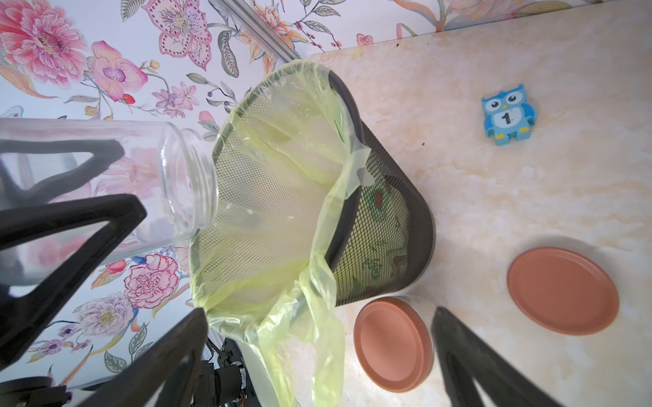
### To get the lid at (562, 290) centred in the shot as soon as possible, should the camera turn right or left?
Right

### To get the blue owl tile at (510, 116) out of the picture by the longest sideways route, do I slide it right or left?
Left

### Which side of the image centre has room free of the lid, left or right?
Left

